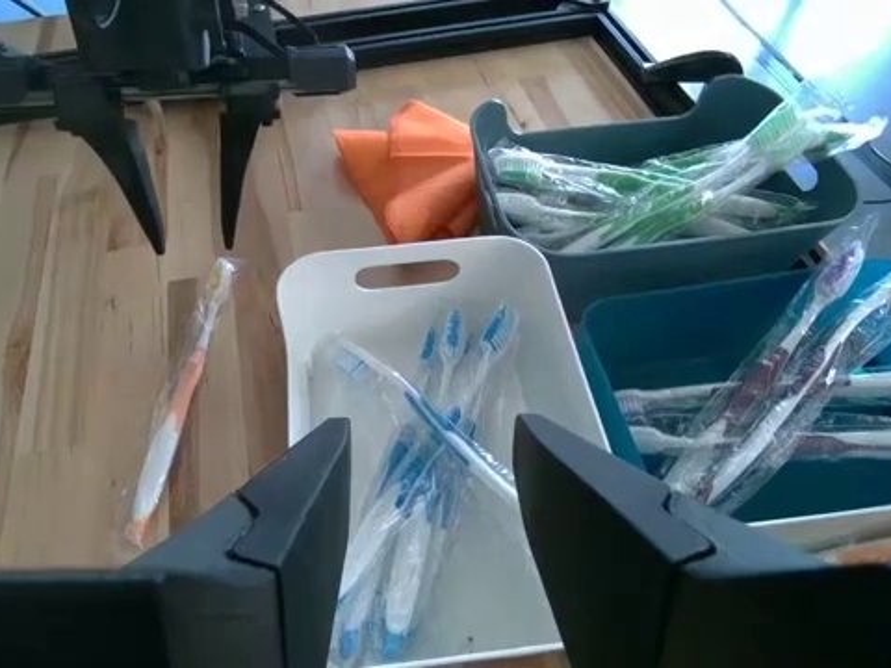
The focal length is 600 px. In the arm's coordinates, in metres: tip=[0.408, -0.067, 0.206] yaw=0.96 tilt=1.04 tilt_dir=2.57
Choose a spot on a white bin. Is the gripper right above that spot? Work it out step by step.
White bin: pixel (490, 622)
Where the gripper would land: (438, 660)
Gap right in the image ≈ 0.025 m
Gap up in the image ≈ 0.014 m
Image right, in the arm's axes = (cos(yaw), sin(yaw)) = (cos(0.96), sin(0.96)) = (0.574, 0.819)
Image up, in the arm's axes = (-sin(yaw), cos(yaw)) = (-0.819, 0.574)
Move = gap right · image right + gap up · image up = 0.025 · (0.574, 0.819) + 0.014 · (-0.819, 0.574) = (0.003, 0.029) m
New position = tip + move = (0.408, -0.067) + (0.003, 0.029) = (0.411, -0.038) m
Length of the move = √(0.003² + 0.029²) = 0.029 m
Lined up (within 0.02 m)? 0.029 ≥ 0.02, so no
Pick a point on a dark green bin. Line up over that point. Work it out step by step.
Dark green bin: pixel (609, 271)
Where the gripper would land: (438, 660)
Gap right in the image ≈ 0.098 m
Gap up in the image ≈ 0.169 m
Image right, in the arm's axes = (cos(yaw), sin(yaw)) = (cos(0.96), sin(0.96)) = (0.574, 0.819)
Image up, in the arm's axes = (-sin(yaw), cos(yaw)) = (-0.819, 0.574)
Move = gap right · image right + gap up · image up = 0.098 · (0.574, 0.819) + 0.169 · (-0.819, 0.574) = (-0.082, 0.177) m
New position = tip + move = (0.408, -0.067) + (-0.082, 0.177) = (0.326, 0.110) m
Length of the move = √((-0.082)² + 0.177²) = 0.195 m
Lined up already (within 0.02 m)? 0.195 ≥ 0.02, so no
